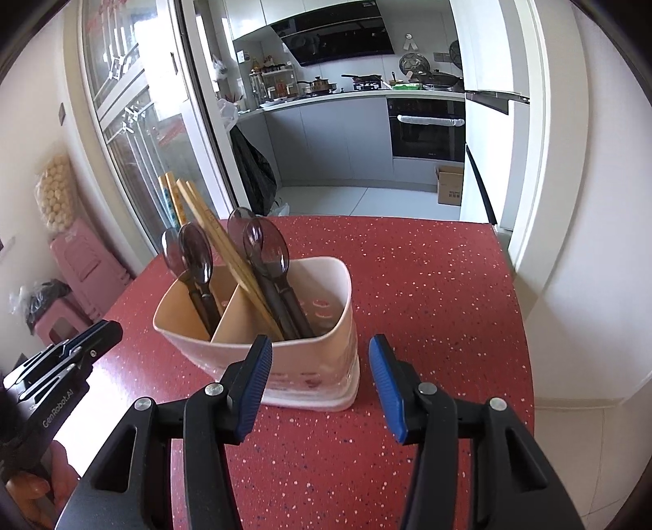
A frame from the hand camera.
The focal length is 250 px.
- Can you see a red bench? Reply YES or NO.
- YES
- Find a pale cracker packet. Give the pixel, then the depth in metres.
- I can't spot any pale cracker packet.
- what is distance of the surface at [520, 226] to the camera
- about 0.29 meters
